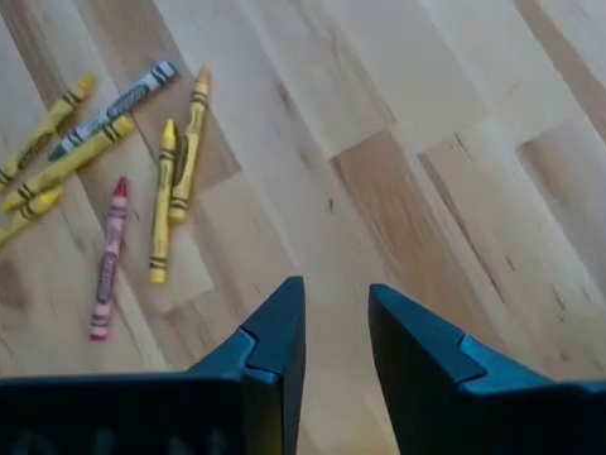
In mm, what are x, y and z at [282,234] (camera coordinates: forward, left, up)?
(227, 11, -4)

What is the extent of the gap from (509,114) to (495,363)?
0.641 ft

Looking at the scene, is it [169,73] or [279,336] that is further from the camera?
[169,73]

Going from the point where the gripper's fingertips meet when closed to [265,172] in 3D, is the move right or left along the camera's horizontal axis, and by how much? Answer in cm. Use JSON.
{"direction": "left", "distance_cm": 3.3}

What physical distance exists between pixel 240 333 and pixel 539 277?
0.636 feet

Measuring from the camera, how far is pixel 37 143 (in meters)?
0.24

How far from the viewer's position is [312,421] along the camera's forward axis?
21.7 cm

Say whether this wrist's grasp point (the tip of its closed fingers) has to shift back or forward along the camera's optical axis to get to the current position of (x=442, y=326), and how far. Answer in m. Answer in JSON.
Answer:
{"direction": "back", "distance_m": 0.030}

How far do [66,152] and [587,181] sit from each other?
0.29m

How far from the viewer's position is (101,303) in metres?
0.23

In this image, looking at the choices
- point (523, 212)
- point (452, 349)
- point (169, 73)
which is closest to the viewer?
point (452, 349)

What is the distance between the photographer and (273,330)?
7.5 centimetres

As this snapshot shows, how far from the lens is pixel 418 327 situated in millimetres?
78

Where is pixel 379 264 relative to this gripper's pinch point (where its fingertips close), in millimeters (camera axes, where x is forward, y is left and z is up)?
(112, -29, -1)

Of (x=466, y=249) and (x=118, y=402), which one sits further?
(x=466, y=249)

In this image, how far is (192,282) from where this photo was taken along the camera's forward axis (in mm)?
229

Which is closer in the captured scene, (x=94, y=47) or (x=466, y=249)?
(x=466, y=249)

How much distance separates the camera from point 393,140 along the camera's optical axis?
0.23 metres

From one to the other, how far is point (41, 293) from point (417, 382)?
23.7cm

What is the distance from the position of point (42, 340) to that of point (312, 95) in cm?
20.8

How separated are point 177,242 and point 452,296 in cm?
15.3

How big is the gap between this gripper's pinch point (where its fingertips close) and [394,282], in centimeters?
11.7

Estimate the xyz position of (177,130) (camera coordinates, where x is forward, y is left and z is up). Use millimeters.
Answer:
(238, 73, 56)

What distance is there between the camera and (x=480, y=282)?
215 millimetres

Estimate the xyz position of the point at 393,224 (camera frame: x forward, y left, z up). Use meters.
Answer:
(0.222, -0.049, 0.002)

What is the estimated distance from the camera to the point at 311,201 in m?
0.23

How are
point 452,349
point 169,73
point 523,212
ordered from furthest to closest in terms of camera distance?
point 169,73, point 523,212, point 452,349
